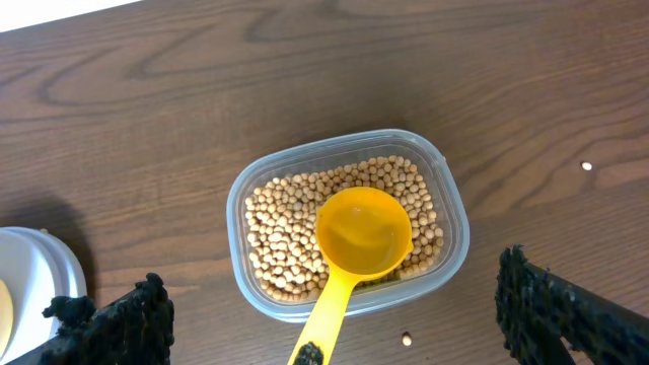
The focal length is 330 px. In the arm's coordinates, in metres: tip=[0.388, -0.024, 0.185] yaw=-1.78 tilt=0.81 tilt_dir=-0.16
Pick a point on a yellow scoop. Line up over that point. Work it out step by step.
Yellow scoop: at (363, 231)
Spot straight below the gripper: (330, 308)
Gap right in the picture ≈ 0.023 m
Gap up in the picture ≈ 0.052 m
Picture right, in the arm's axes = (cos(yaw), sin(yaw)) = (cos(-1.78), sin(-1.78)) = (-0.208, -0.978)
Picture up, in the arm's axes = (-sin(yaw), cos(yaw)) = (0.978, -0.208)
Move = gap right × picture right + gap up × picture up = 0.023 × (-0.208, -0.978) + 0.052 × (0.978, -0.208) = (0.046, -0.033) m
New position = tip + move = (0.388, -0.024) + (0.046, -0.033) = (0.434, -0.057) m
Distance to move = √(0.046² + (-0.033)²) = 0.057 m
Lined up already (within 0.02 m)? 0.057 ≥ 0.02, so no
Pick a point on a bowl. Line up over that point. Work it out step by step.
Bowl: at (318, 156)
Spot straight below the gripper: (330, 308)
Gap right in the picture ≈ -0.009 m
Gap up in the picture ≈ 0.106 m
Picture right, in the arm's axes = (cos(yaw), sin(yaw)) = (cos(-1.78), sin(-1.78)) = (-0.208, -0.978)
Picture up, in the arm's axes = (-sin(yaw), cos(yaw)) = (0.978, -0.208)
Move = gap right × picture right + gap up × picture up = -0.009 × (-0.208, -0.978) + 0.106 × (0.978, -0.208) = (0.106, -0.013) m
New position = tip + move = (0.388, -0.024) + (0.106, -0.013) = (0.494, -0.037) m
Distance to move = √(0.106² + (-0.013)²) = 0.107 m
Lined up already (within 0.02 m)? 0.107 ≥ 0.02, so no
